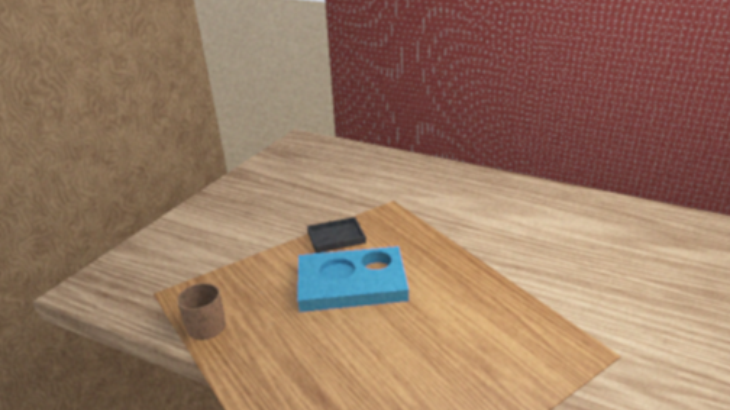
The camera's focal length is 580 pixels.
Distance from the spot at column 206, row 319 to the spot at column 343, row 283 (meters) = 0.151
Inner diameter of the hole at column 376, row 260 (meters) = 0.037
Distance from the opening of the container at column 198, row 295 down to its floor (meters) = 0.041
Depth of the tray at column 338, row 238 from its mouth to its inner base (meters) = 0.008
